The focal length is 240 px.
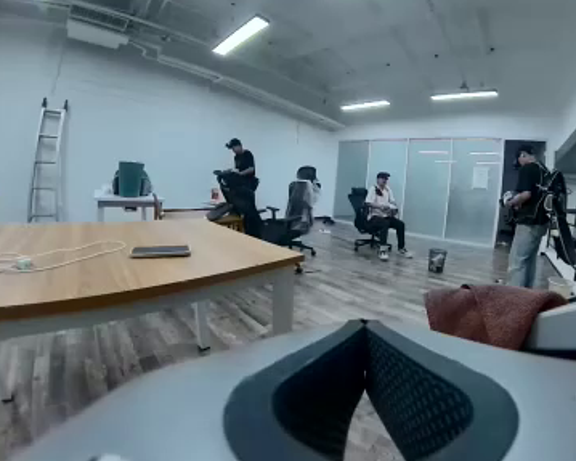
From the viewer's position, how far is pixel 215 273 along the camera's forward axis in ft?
1.900

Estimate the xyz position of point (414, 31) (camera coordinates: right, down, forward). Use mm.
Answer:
(1846, -3252, 2771)

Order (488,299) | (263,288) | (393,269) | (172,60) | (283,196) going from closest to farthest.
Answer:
(488,299) → (263,288) → (393,269) → (172,60) → (283,196)

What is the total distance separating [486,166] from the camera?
12.174 feet

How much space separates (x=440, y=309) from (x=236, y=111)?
5.279 m

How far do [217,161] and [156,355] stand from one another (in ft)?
12.799

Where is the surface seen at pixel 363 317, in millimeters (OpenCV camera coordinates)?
(540, 669, 1732)

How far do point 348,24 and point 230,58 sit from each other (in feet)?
7.261

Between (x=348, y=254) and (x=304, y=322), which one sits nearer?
(x=304, y=322)

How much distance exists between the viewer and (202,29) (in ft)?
11.068

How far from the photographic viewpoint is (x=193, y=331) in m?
1.572

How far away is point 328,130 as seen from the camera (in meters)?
6.478

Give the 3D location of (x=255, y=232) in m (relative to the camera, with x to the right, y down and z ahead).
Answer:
(-0.292, 0.016, 2.267)

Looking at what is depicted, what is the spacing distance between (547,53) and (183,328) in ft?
19.533

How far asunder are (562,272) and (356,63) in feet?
17.437

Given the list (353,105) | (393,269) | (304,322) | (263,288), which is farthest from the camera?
(353,105)

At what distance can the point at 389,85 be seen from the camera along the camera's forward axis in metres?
4.885

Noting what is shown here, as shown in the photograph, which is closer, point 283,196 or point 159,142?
point 159,142

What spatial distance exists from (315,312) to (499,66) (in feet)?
17.421

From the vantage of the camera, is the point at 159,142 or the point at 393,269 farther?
the point at 159,142

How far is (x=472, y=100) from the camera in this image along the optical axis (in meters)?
3.685

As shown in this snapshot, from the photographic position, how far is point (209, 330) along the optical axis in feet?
5.258

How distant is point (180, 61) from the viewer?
3.434 metres
